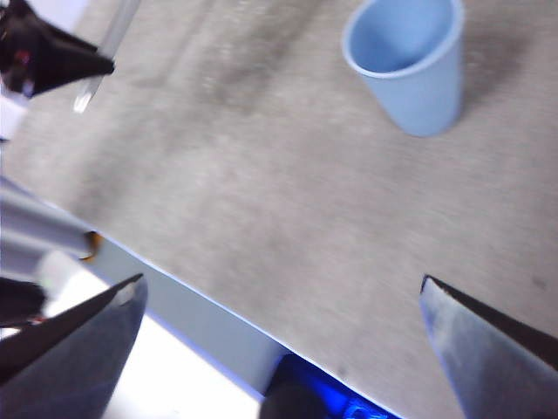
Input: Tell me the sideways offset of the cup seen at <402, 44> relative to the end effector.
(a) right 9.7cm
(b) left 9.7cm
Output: (a) right 9.7cm
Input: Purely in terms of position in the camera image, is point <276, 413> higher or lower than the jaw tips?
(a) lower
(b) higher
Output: (a) lower
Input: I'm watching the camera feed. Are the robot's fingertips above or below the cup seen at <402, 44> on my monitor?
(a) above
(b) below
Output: (b) below
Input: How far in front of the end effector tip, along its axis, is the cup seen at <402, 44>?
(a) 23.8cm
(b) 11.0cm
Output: (a) 23.8cm
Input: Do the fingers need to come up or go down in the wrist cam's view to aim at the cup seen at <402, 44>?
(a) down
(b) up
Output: (b) up
